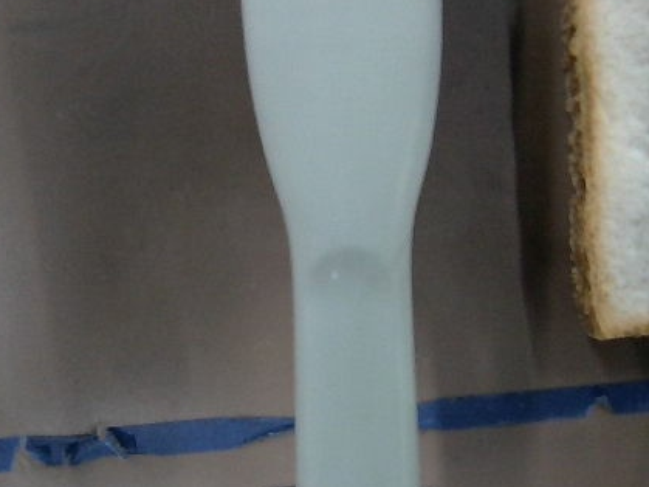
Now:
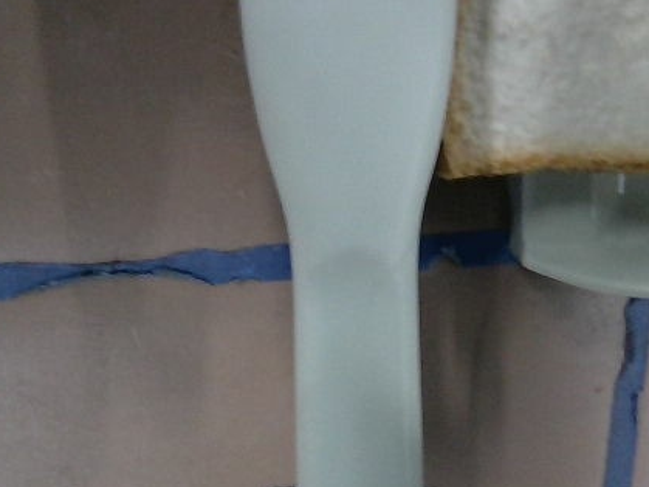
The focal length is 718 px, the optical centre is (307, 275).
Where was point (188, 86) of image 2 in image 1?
hidden
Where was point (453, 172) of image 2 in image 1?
[604, 334]
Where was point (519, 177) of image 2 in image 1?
out of view
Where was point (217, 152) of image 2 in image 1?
hidden
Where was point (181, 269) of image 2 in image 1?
hidden
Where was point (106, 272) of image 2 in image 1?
hidden
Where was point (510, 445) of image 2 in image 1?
out of view
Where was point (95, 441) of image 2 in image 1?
out of view
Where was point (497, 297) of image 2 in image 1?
out of view
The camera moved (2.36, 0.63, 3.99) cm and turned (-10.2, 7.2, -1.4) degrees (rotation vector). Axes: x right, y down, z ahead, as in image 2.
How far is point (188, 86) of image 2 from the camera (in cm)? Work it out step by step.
In image 1: hidden, so can't triangulate
Depth by eye ≈ 17.2 cm
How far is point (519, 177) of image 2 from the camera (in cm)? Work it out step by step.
In image 1: out of view, so can't triangulate
Depth by eye ≈ 19.1 cm
